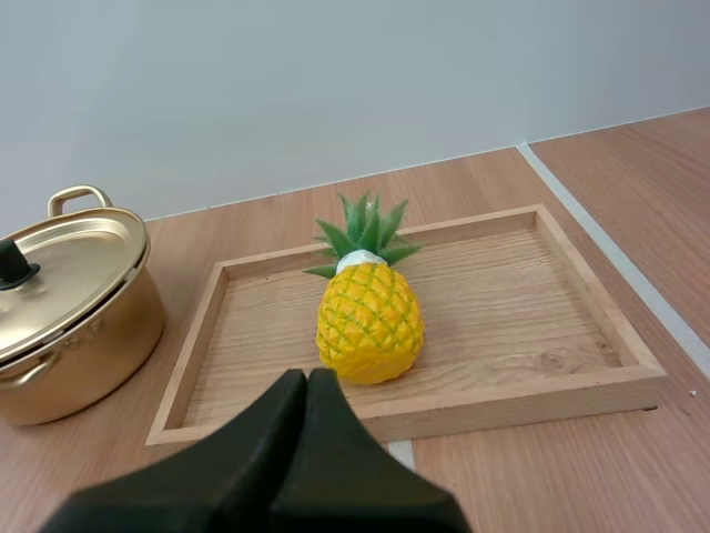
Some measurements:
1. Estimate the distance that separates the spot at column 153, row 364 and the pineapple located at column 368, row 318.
Approx. 18.5 cm
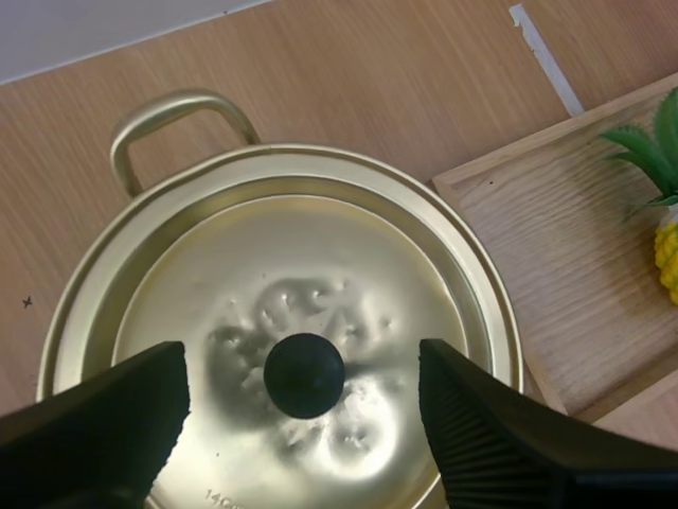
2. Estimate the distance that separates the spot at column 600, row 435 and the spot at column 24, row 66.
Approx. 30.3 cm
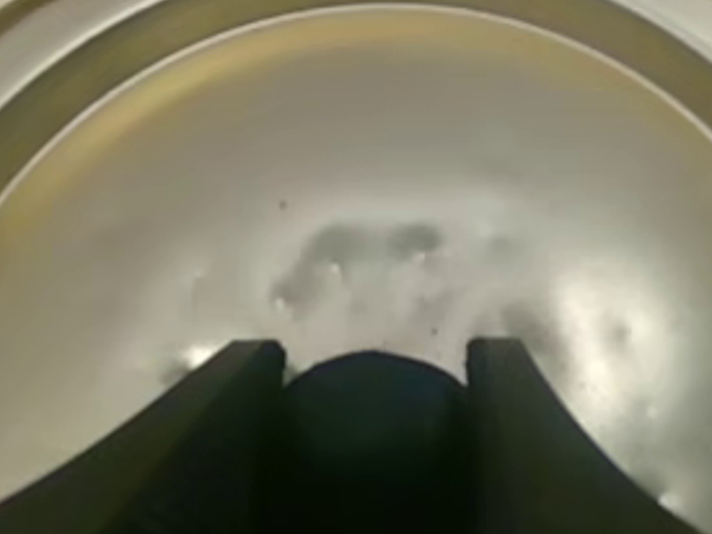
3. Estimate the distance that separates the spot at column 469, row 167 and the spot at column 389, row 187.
Approx. 1.2 cm
